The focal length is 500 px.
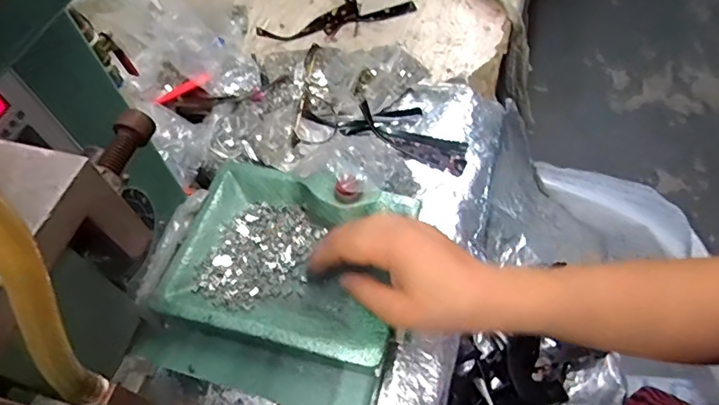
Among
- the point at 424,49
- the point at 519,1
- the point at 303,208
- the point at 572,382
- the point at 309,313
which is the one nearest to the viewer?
the point at 309,313

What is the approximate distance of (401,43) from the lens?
2.497 ft

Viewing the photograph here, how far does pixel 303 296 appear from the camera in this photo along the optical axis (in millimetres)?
415

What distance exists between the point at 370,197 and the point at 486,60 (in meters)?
0.41

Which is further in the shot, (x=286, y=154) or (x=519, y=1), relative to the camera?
(x=519, y=1)

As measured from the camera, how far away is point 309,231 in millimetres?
449

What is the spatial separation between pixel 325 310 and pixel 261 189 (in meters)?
0.14

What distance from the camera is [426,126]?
620mm

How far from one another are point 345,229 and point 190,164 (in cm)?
23.5

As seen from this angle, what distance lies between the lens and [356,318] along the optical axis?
39.3 cm

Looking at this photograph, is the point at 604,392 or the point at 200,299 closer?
the point at 200,299

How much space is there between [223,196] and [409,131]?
25.2cm

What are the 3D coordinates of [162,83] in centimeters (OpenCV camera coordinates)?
(-25.4, -15.4, 64.4)

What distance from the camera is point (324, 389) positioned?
38.8 centimetres

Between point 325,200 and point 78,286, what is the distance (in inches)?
12.16

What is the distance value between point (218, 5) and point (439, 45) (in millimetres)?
331

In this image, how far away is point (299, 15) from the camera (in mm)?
807

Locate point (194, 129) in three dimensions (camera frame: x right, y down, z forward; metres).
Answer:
(-0.190, -0.083, 0.572)

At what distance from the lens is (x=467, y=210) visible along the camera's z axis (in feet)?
1.75

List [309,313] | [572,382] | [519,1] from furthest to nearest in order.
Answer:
[519,1], [572,382], [309,313]

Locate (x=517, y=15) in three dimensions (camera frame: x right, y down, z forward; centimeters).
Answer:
(27.5, -32.6, 87.0)

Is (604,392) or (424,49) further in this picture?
(424,49)

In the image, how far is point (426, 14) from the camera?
0.83 metres
